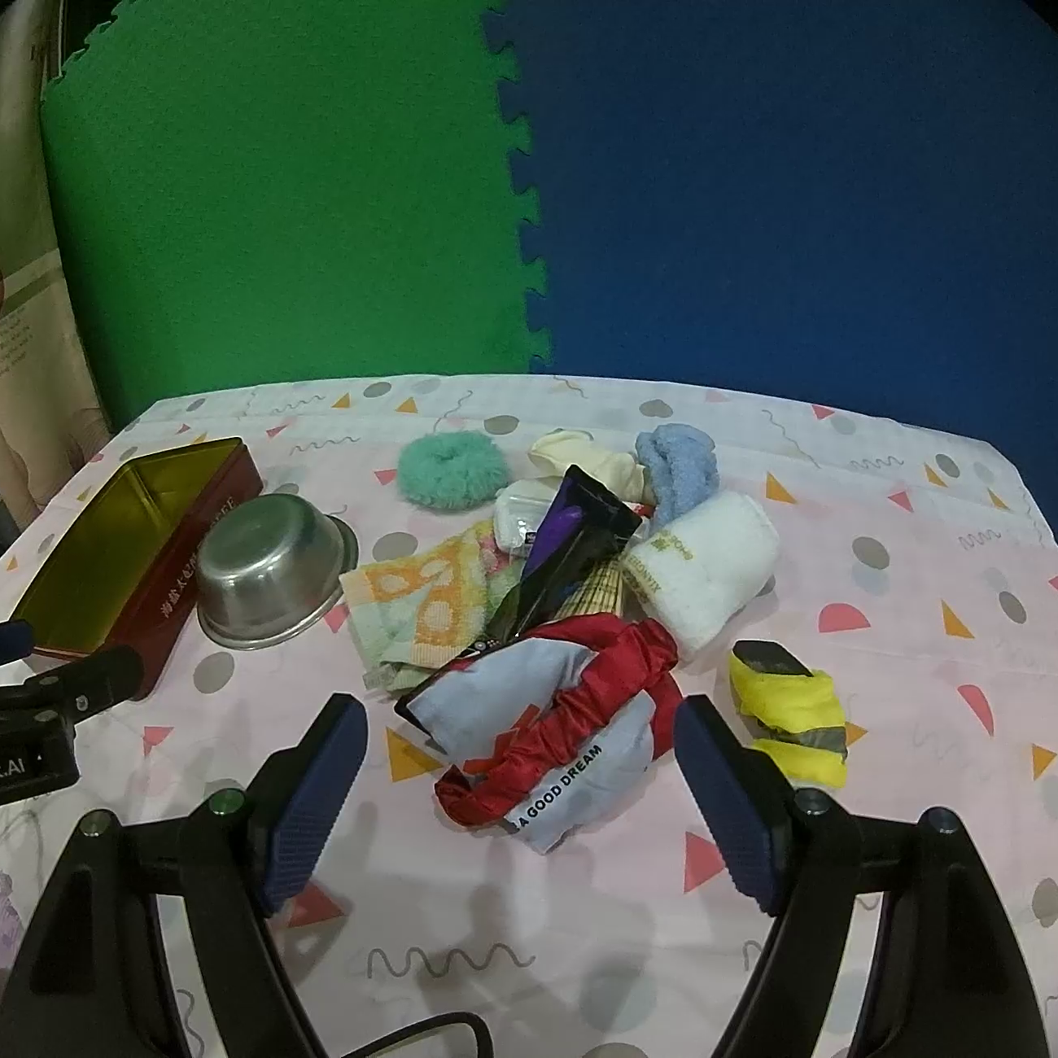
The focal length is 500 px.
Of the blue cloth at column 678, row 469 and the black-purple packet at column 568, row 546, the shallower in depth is the black-purple packet.
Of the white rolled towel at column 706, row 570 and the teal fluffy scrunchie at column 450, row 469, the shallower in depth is the white rolled towel.
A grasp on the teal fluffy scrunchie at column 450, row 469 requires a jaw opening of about 8.2 centimetres.
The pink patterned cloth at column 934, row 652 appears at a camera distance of 22.6 centimetres.
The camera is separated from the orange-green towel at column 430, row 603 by 25.3 centimetres.
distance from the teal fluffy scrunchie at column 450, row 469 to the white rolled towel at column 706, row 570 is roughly 19.2 centimetres
